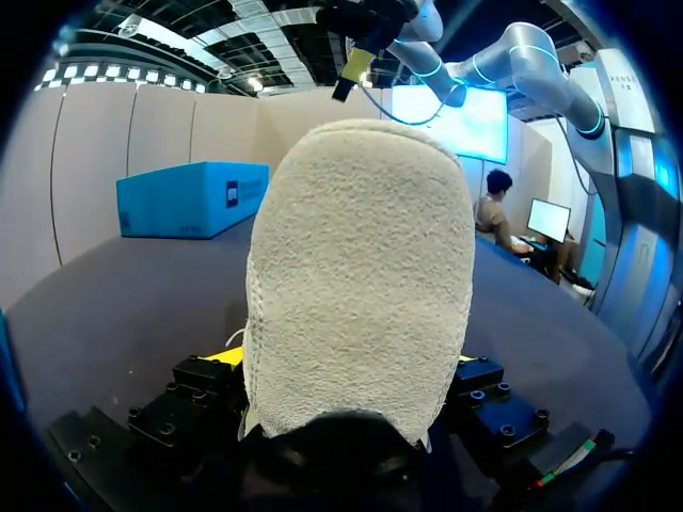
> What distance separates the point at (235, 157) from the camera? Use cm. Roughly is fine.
221 centimeters from the camera.
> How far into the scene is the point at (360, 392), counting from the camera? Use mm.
Estimated at 49 millimeters.
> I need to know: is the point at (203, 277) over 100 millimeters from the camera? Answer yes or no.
yes
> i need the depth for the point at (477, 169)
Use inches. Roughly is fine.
It's roughly 62 inches from the lens.
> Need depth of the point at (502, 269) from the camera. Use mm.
Maybe 323 millimeters.
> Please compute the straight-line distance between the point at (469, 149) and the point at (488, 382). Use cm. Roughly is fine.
195 centimeters or so.
